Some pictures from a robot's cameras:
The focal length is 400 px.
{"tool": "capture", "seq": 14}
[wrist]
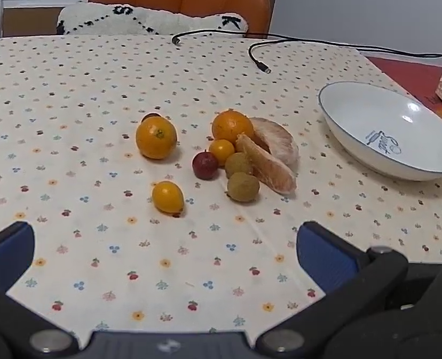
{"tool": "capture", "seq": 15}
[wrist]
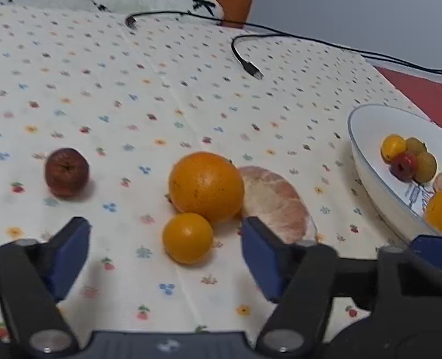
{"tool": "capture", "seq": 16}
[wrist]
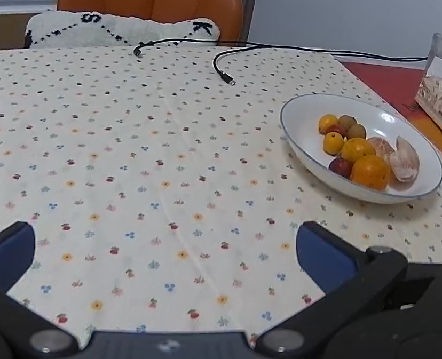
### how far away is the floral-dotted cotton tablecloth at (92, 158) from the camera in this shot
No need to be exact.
about 0.38 meters

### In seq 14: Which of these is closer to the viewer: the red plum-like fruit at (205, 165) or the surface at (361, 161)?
the red plum-like fruit at (205, 165)

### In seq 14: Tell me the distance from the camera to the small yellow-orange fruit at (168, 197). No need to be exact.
about 0.32 meters

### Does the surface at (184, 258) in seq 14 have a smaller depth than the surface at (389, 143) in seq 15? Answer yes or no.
yes

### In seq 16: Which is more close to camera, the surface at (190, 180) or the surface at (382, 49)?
the surface at (190, 180)

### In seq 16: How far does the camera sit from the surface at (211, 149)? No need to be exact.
about 0.43 meters

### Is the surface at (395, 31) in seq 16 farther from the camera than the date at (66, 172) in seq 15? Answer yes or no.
yes

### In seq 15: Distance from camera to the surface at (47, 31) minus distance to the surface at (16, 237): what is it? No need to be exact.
about 0.18 meters

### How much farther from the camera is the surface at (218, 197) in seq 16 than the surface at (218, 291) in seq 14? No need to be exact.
0.10 meters

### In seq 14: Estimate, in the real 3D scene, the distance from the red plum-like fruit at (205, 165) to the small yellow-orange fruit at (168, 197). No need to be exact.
about 0.06 meters

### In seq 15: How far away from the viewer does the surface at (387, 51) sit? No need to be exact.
about 1.12 meters

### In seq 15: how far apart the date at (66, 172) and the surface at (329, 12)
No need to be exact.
about 1.36 meters

